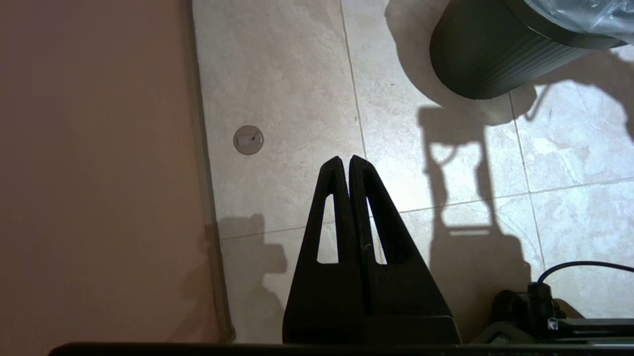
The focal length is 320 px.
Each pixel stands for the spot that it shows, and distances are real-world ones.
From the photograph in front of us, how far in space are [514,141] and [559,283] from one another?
28.4 cm

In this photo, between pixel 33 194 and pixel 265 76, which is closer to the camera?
pixel 33 194

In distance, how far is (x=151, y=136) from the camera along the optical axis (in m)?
0.419

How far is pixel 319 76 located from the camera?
639mm

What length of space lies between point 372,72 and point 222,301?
52.6cm

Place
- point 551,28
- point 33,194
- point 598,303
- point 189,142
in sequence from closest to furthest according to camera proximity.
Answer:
point 33,194, point 551,28, point 189,142, point 598,303

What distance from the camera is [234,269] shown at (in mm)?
610

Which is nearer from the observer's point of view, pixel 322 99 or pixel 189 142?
pixel 189 142

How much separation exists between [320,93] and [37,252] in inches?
20.09

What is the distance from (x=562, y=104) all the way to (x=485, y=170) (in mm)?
210

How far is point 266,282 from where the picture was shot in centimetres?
60.8

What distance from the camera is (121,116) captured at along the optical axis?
1.182ft

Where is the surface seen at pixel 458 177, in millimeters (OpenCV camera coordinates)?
(289, -11, 617)

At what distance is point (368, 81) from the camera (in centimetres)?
63.6

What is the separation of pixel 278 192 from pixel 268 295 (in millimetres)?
198

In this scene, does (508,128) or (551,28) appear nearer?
(551,28)

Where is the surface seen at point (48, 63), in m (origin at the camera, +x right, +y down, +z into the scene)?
(-0.215, -0.099, 0.265)

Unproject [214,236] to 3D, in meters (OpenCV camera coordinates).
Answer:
(-0.178, 0.098, 0.593)

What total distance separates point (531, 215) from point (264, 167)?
1.730 ft

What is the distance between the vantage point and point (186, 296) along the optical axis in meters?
0.463

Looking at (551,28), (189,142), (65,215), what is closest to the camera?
(65,215)

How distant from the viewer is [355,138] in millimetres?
627

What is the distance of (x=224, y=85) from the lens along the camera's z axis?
638 mm
